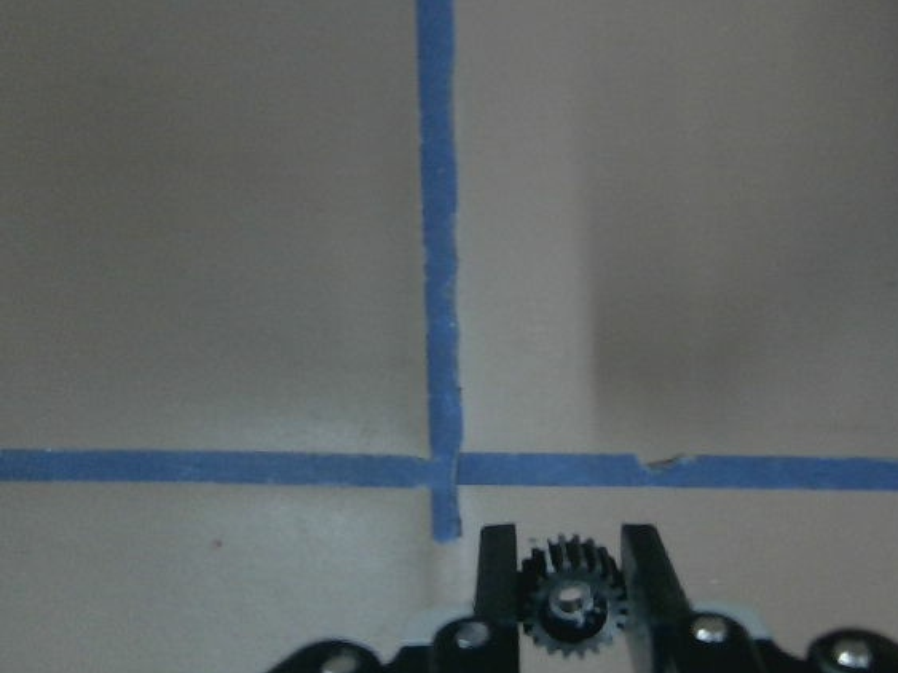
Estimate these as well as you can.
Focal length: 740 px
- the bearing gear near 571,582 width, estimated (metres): 0.018
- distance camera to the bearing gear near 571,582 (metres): 0.135
